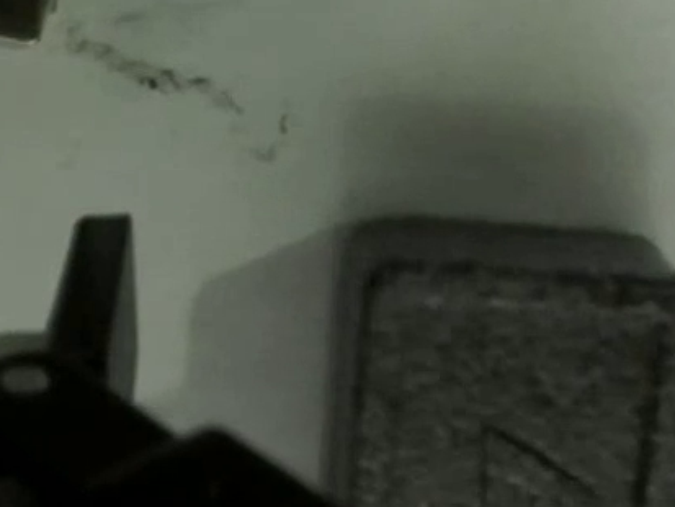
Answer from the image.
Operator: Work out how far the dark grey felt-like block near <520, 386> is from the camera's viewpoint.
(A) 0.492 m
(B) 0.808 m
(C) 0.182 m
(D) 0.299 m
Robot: (C) 0.182 m
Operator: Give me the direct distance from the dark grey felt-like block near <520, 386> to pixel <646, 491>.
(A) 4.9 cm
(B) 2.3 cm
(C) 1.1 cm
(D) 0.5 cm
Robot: (B) 2.3 cm
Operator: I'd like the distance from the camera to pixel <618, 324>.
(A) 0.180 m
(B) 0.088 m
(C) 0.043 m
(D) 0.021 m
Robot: (A) 0.180 m
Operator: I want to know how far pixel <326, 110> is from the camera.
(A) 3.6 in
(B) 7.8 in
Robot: (B) 7.8 in
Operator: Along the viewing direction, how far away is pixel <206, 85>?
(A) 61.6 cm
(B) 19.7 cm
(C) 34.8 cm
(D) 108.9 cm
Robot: (B) 19.7 cm
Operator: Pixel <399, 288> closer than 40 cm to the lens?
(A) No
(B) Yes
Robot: (B) Yes
